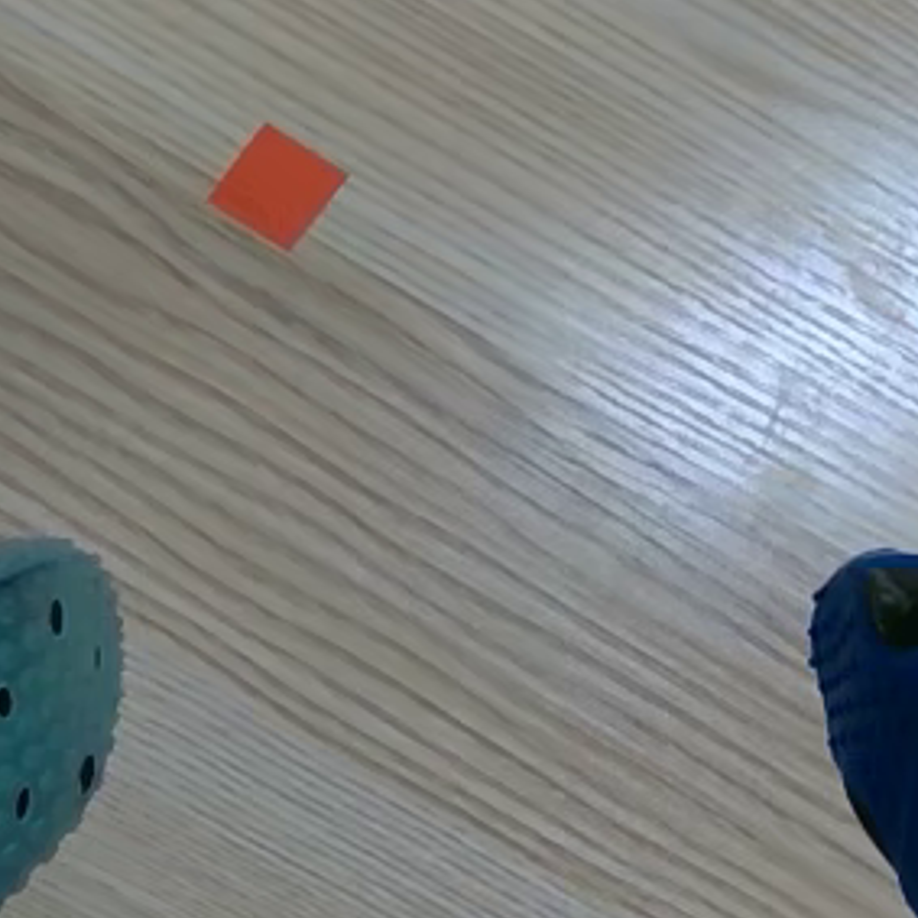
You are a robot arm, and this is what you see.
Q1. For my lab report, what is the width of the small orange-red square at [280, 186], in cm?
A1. 2.0 centimetres wide.

